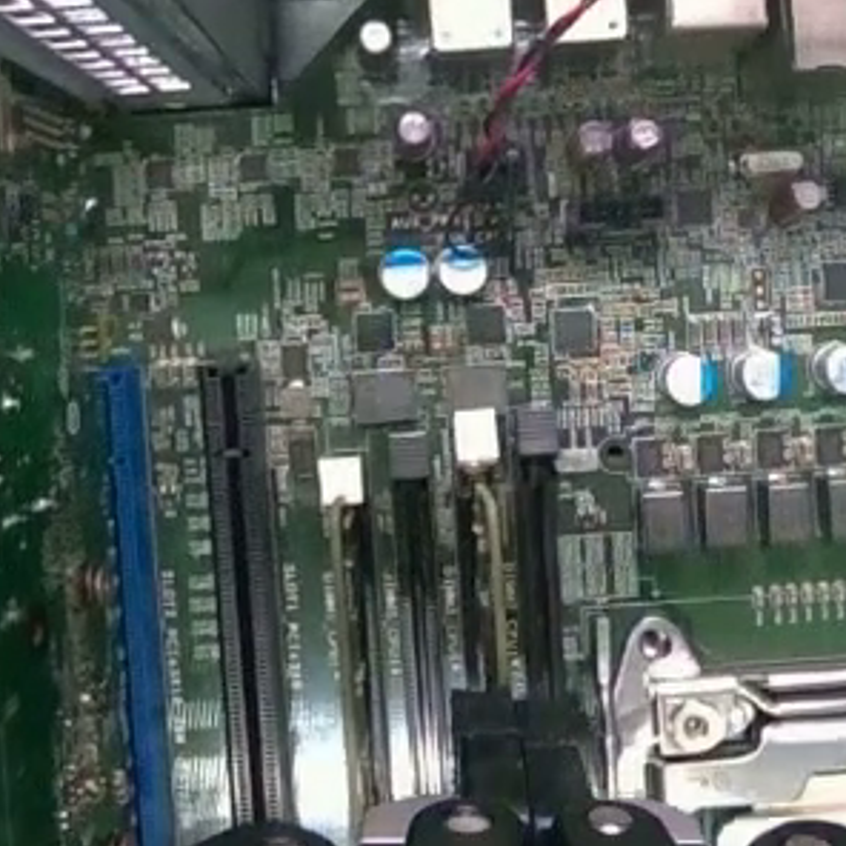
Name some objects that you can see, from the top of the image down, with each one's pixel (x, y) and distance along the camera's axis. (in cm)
blue capacitor: [404, 272]; 18.3 cm
black memory slot: [535, 481]; 18.9 cm
black memory slot: [247, 564]; 18.7 cm
black memory slot: [418, 573]; 19.1 cm
black memory slot: [478, 633]; 19.1 cm

